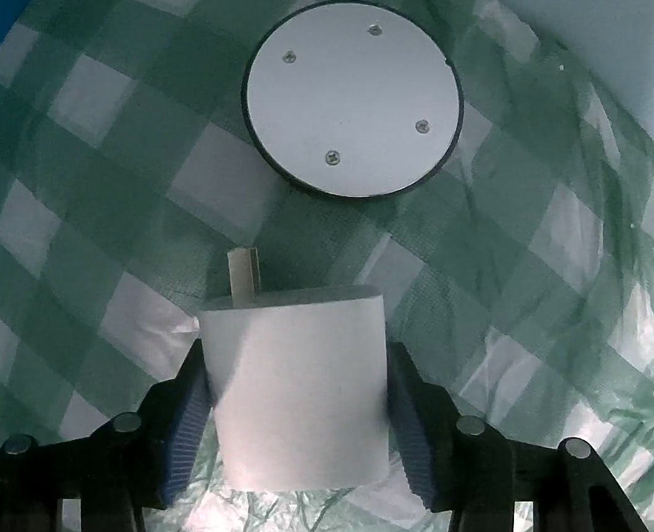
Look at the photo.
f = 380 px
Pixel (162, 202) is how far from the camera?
12 centimetres from the camera.
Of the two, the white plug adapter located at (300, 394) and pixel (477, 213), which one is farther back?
That would be pixel (477, 213).
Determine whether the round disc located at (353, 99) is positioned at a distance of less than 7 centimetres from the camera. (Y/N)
N.
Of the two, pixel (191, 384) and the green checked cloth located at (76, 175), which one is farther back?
It would be the green checked cloth located at (76, 175).
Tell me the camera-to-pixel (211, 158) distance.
Looks like 12 centimetres.
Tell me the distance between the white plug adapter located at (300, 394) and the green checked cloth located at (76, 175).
11 centimetres
